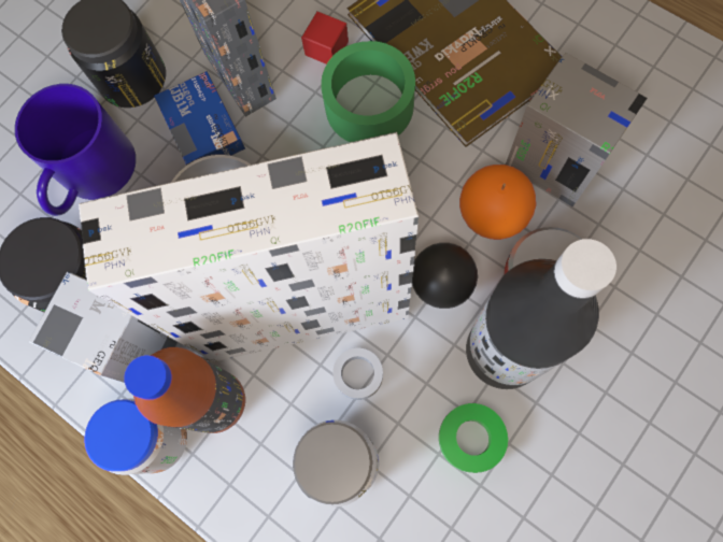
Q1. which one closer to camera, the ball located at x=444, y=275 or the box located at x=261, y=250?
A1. the box

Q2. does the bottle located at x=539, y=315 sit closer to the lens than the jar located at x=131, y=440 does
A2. yes

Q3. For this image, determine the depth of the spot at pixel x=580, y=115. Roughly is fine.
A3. about 60 cm

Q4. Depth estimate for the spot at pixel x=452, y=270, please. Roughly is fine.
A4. about 64 cm

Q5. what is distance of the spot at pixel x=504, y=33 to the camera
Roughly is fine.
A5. about 76 cm

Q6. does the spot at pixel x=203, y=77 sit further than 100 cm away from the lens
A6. no

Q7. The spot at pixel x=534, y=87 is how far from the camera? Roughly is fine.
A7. about 74 cm

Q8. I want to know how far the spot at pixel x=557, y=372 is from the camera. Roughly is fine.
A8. about 67 cm

